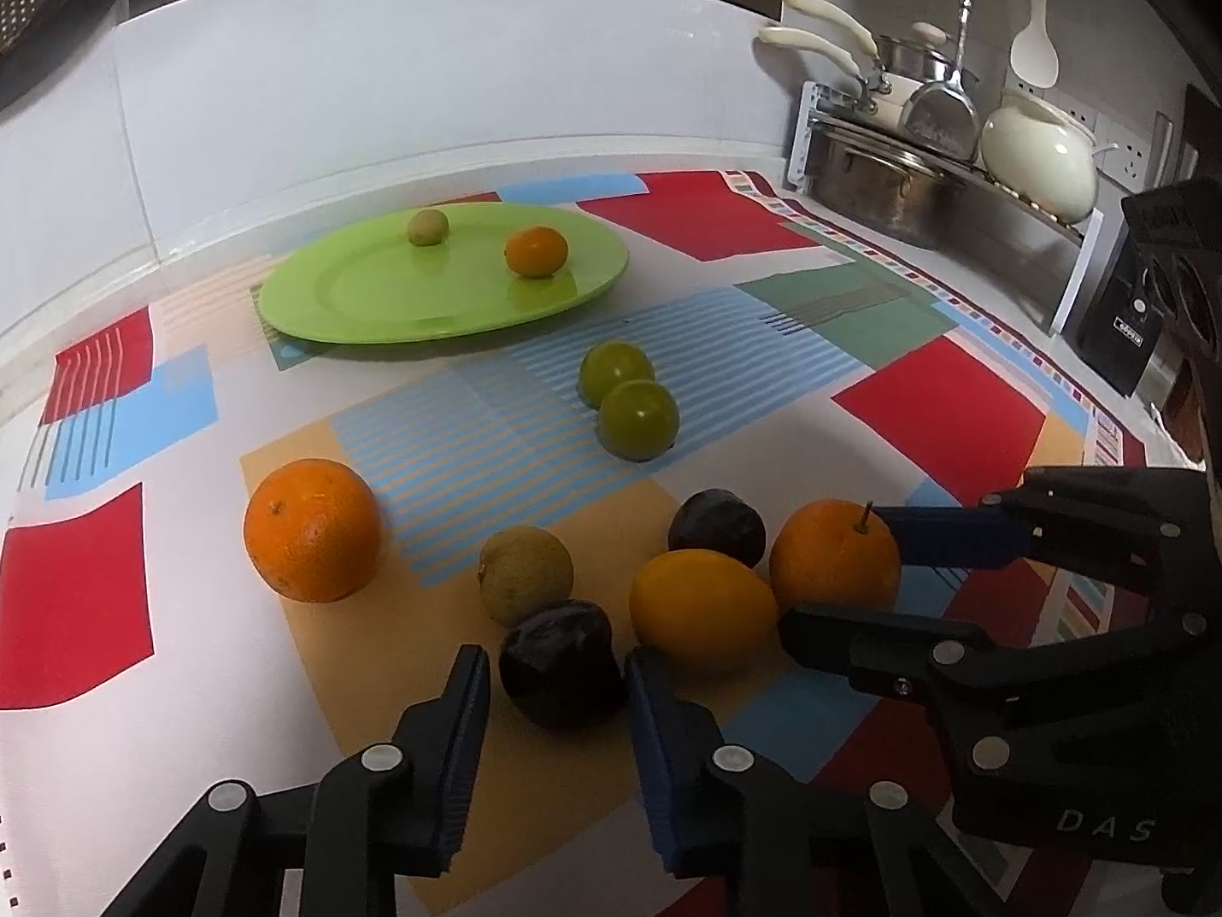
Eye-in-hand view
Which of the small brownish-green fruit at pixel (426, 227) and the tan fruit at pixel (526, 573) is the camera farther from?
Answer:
small brownish-green fruit
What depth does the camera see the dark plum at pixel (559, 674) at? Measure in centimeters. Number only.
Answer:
10.8
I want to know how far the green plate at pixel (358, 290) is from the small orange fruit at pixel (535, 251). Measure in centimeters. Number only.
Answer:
10.7
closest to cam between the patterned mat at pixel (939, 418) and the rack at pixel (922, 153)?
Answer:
patterned mat
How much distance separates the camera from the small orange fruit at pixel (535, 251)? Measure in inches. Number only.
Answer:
10.3
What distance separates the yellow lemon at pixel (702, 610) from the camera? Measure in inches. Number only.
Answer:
4.5
